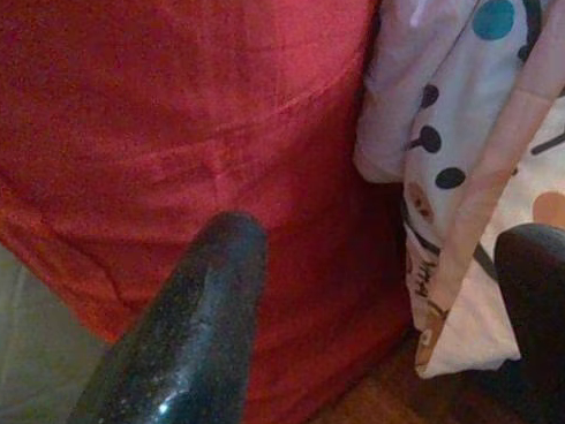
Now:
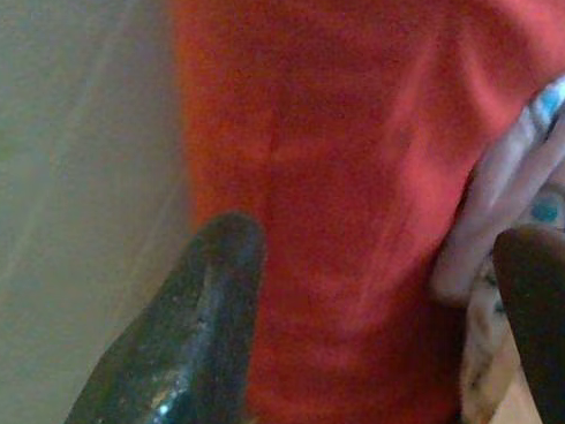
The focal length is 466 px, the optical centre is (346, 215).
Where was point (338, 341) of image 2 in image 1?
hidden
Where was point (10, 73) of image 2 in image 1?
out of view
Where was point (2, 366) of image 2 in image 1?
out of view
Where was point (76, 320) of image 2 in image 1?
out of view
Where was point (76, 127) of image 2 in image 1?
out of view
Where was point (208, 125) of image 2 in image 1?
out of view
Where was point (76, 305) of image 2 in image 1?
out of view
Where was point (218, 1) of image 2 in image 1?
out of view
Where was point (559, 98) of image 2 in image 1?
out of view
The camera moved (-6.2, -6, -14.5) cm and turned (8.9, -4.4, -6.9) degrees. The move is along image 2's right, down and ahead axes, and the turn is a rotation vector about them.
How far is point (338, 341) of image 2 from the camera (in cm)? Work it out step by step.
Match in image 1: hidden, so can't triangulate
Depth by eye: about 44.2 cm
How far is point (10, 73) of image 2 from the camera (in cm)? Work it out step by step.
Match in image 1: out of view, so can't triangulate
Depth by eye: about 29.0 cm
